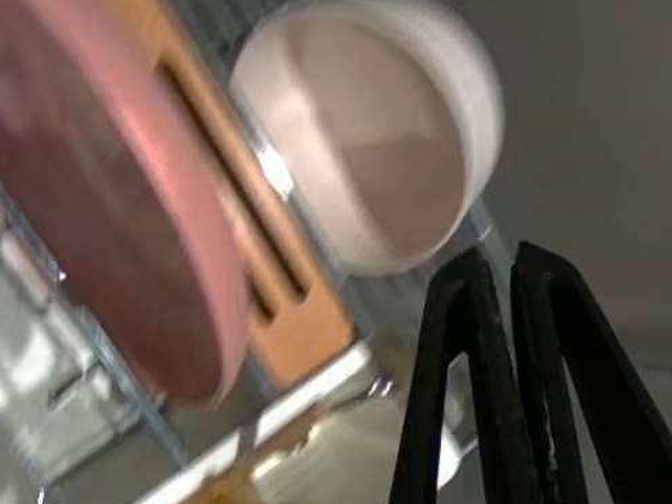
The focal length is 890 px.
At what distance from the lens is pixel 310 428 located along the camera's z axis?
39.8 centimetres

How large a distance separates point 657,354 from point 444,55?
0.863 ft

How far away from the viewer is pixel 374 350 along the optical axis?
0.391 m

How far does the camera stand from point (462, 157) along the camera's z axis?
0.362 meters

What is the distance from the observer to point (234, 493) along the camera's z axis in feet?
1.241

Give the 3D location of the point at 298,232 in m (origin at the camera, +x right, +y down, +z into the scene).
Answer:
(-0.015, -0.008, 0.392)

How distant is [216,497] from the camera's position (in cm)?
37.5

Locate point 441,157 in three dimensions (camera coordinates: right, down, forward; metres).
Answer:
(0.045, -0.039, 0.372)

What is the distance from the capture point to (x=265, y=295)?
0.384 metres

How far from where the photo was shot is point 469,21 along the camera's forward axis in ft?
1.671

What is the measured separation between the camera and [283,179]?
0.410m

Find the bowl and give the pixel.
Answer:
[372, 122]
